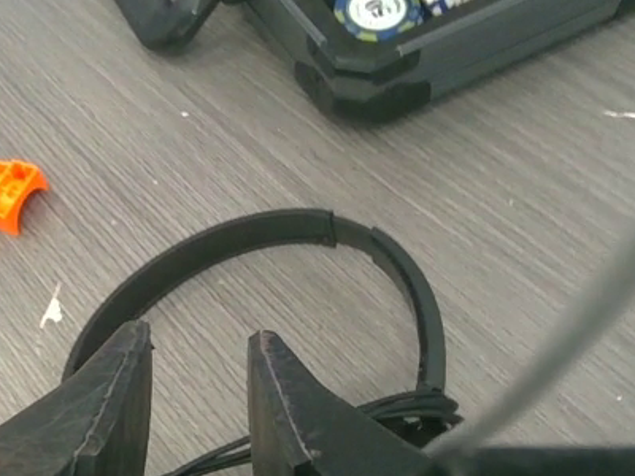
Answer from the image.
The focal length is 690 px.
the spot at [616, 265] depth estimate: 316 millimetres.
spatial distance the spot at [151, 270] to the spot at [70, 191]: 82 millimetres.
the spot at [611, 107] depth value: 364 millimetres.
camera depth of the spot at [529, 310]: 307 millimetres.
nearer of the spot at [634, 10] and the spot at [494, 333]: The spot at [494, 333].
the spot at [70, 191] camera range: 339 millimetres.
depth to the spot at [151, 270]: 290 millimetres.
